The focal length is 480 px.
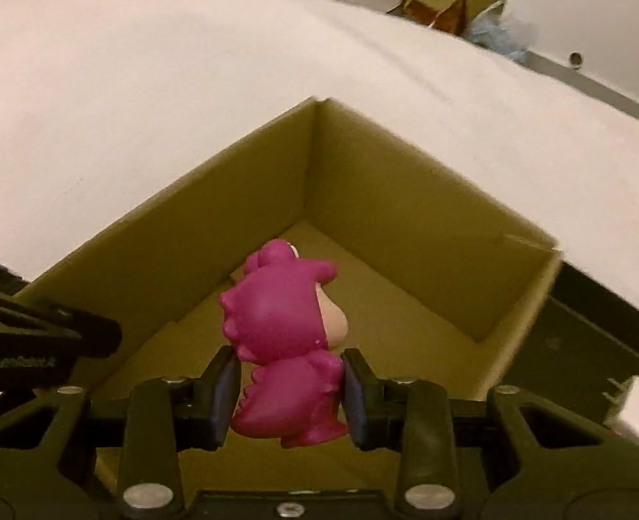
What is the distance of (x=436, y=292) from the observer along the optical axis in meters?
0.285

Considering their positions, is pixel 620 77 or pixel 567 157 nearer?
pixel 567 157

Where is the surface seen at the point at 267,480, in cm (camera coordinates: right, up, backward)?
(-2.6, -11.6, -23.2)

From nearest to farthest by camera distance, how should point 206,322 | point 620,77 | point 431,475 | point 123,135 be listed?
1. point 431,475
2. point 206,322
3. point 123,135
4. point 620,77

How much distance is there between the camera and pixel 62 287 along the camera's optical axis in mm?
185

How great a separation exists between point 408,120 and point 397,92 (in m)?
0.041

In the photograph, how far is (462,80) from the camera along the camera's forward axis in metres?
0.473

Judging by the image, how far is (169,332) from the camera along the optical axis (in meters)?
0.271

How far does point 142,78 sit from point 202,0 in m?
0.188

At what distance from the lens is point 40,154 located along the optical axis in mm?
371

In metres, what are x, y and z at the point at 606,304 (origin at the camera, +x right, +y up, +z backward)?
(0.208, -0.033, -0.302)

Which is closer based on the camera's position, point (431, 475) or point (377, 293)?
point (431, 475)

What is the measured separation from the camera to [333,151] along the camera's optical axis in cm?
27.6

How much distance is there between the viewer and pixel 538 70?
4.239 feet

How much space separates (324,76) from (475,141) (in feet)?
0.533

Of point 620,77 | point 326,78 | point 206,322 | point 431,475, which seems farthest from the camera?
point 620,77

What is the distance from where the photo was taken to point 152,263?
22.8 centimetres

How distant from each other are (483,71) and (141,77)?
37.1 centimetres

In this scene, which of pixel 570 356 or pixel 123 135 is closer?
pixel 570 356

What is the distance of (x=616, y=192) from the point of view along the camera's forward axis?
0.394m

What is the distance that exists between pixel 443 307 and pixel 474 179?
15.3cm

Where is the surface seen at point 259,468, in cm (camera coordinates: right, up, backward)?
(-3.1, -11.1, -23.6)

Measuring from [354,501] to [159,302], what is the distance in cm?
21.6
